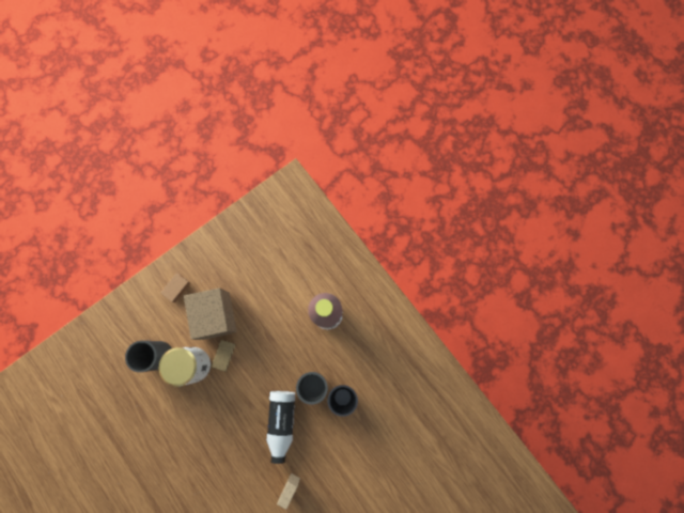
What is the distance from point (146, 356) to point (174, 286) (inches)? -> Around 6 in
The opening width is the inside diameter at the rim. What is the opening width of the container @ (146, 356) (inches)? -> Around 2 in
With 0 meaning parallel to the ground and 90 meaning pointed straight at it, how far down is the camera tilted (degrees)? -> Around 80 deg
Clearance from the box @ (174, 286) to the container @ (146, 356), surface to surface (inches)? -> Around 3 in
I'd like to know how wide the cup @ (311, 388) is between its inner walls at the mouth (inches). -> Around 2 in
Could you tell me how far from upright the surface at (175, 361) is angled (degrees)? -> Around 90 deg
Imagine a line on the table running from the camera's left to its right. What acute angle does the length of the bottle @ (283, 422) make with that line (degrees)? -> Around 87 deg
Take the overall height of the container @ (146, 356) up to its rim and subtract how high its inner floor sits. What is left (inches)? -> Around 4 in
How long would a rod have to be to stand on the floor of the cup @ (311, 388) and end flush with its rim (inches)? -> Around 2 in
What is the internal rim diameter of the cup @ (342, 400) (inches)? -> Around 2 in
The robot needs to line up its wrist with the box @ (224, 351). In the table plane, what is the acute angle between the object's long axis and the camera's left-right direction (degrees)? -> Around 72 deg
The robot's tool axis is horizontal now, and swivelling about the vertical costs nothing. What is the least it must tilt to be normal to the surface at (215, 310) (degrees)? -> Around 90 deg
